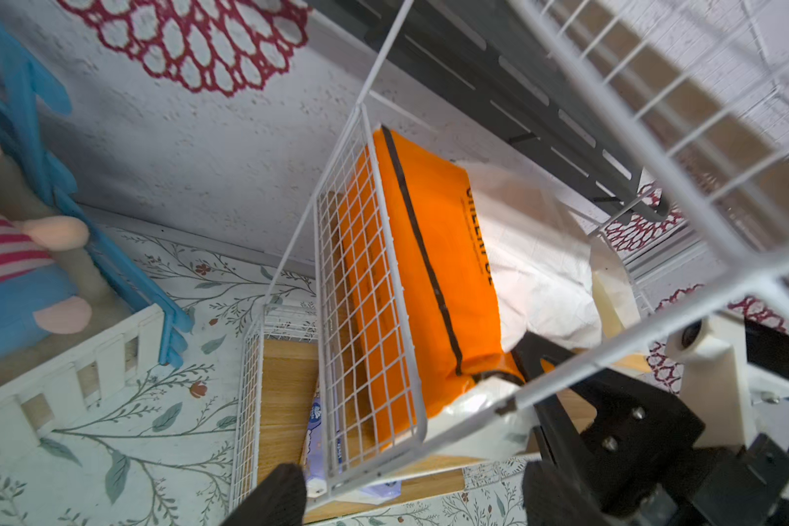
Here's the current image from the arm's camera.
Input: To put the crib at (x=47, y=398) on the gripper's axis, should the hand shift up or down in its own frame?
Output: Go down.
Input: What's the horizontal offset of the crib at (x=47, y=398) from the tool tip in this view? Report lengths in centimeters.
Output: From here, 27.0 cm to the left.
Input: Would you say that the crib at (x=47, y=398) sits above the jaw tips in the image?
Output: Yes.
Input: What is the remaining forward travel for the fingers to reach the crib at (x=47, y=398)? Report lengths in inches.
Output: 4.6 in from the fingertips.
